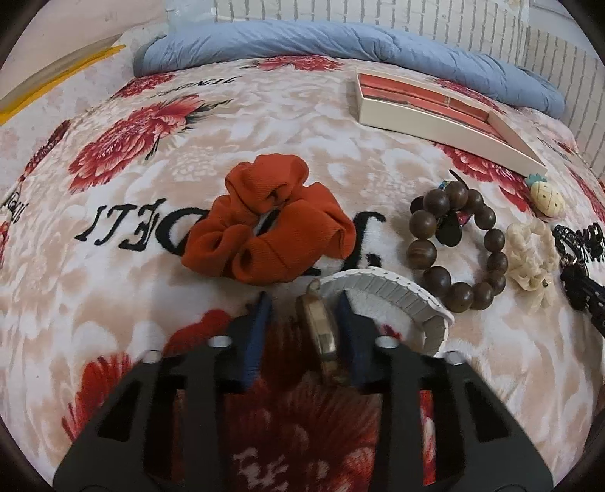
Comparing how far the spot at (318, 265) and the spot at (270, 435) are from the camera, the nearer is the spot at (270, 435).
Measured from the camera, the spot at (190, 279) is 5 inches away.
Looking at the spot at (261, 376) and the spot at (173, 246), the one further back is the spot at (173, 246).
The camera's distance to the spot at (153, 163) comes out to 8 inches.
Taking depth into account, the spot at (190, 279) and the spot at (153, 163) are 6 inches apart.
The spot at (279, 120) has a depth from the camera of 10 inches.
The spot at (173, 246) and the spot at (270, 435) are 5 inches apart.
